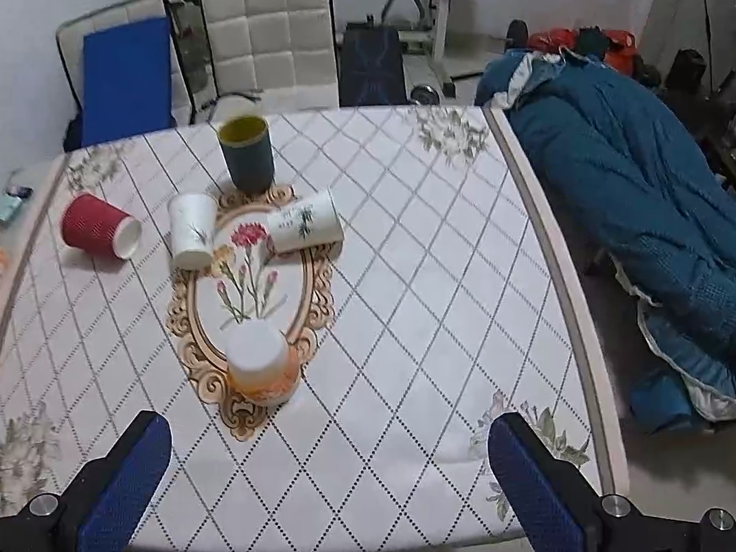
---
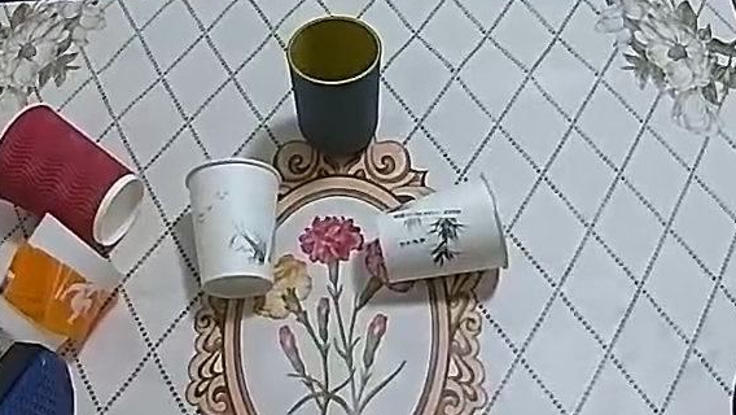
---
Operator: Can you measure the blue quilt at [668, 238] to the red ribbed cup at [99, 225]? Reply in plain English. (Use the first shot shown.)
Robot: The straight-line distance between the blue quilt at [668, 238] and the red ribbed cup at [99, 225] is 134.1 centimetres.
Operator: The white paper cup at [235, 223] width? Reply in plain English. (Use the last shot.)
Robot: The white paper cup at [235, 223] measures 6.4 centimetres across.
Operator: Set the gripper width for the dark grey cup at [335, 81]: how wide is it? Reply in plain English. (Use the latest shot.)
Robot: The width across the dark grey cup at [335, 81] works out to 6.7 centimetres.
